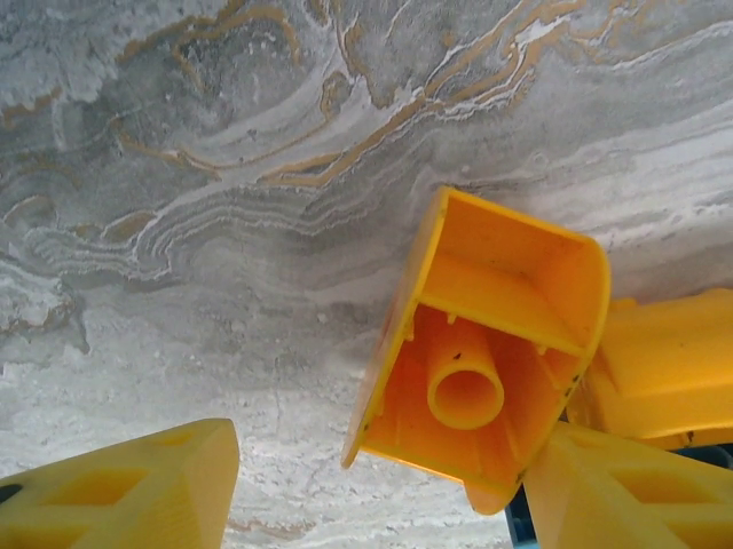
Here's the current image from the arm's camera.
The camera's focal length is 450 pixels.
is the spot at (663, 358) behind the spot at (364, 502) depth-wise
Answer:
no
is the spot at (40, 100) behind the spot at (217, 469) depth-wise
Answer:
yes
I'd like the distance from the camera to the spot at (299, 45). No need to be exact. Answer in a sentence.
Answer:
Along the camera's viewing axis, the spot at (299, 45) is 101 mm out.
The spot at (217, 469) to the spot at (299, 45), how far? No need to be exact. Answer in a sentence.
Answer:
A straight line from the spot at (217, 469) to the spot at (299, 45) would be 91 mm long.
